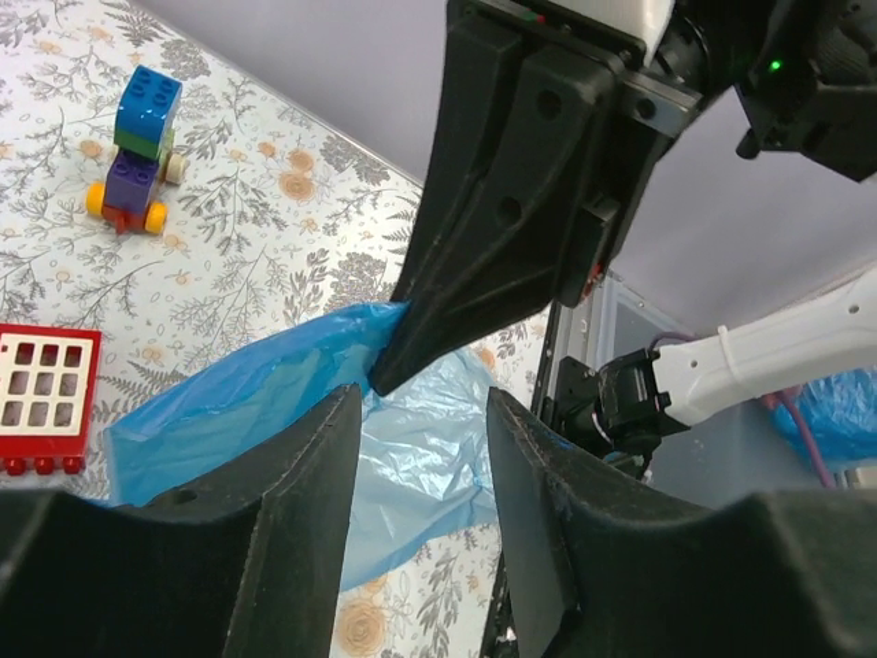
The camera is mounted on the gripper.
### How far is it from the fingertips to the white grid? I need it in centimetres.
34.1

